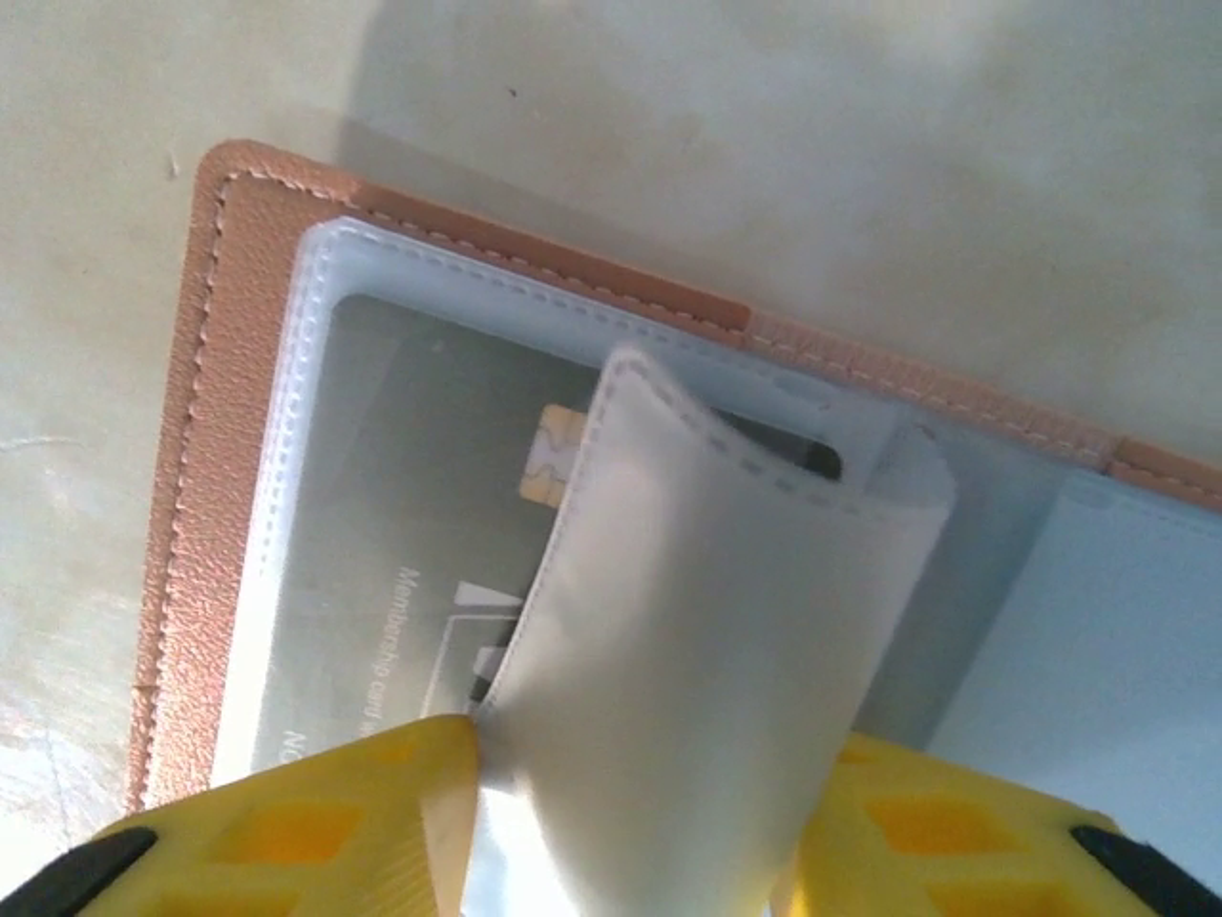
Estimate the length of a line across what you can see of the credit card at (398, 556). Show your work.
True size ≈ 2.9 cm
Opposite edges: (292, 527), (526, 592)
Size in the image = √((526 − 292)² + (592 − 527)²) = 243 px
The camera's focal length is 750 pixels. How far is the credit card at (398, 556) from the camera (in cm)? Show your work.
Distance from the camera = focal length × true size / size in the image = 750 × 2.9 / 243 = 9.0 cm
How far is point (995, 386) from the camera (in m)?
0.086
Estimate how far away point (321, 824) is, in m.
0.070
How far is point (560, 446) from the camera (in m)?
0.083
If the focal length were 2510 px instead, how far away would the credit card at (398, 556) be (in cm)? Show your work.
Distance from the camera = focal length × true size / size in the image = 2510 × 2.9 / 243 = 30.0 cm
